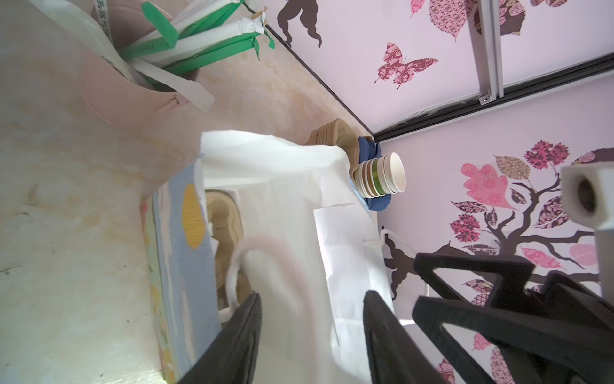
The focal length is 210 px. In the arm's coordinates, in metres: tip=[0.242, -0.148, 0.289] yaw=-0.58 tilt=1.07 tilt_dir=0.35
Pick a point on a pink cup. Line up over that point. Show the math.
Pink cup: pixel (126, 104)
Going straight down, the gripper lands at: (147, 276)
Error right in the image ≈ -0.064 m
Error up in the image ≈ 0.169 m
Image right, in the arm's axes = (cos(yaw), sin(yaw)) = (cos(-0.58), sin(-0.58)) = (0.836, -0.548)
Image up, in the arm's axes = (-sin(yaw), cos(yaw)) = (0.548, 0.836)
Move = error right · image right + error up · image up = -0.064 · (0.836, -0.548) + 0.169 · (0.548, 0.836) = (0.039, 0.176) m
New position = tip + move = (0.242, -0.148) + (0.039, 0.176) = (0.281, 0.028) m
Length of the move = √(0.039² + 0.176²) = 0.180 m
Lined up to begin with (within 0.02 m)? 0.180 ≥ 0.02, so no
